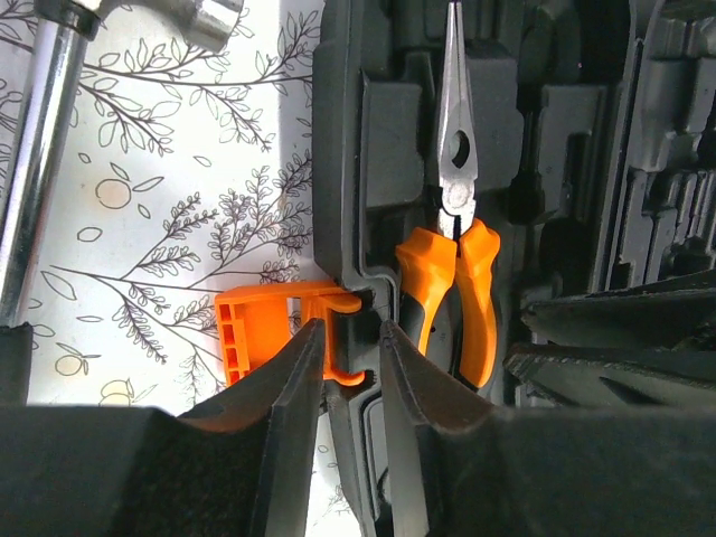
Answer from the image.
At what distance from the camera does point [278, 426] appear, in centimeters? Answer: 6.4 cm
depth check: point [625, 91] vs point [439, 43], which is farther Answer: Point [625, 91]
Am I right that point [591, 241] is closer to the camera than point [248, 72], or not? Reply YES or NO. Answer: NO
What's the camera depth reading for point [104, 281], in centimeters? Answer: 13.1 cm
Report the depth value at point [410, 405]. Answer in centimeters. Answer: 7.8 cm
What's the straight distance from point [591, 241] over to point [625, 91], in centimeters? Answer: 6.8 cm
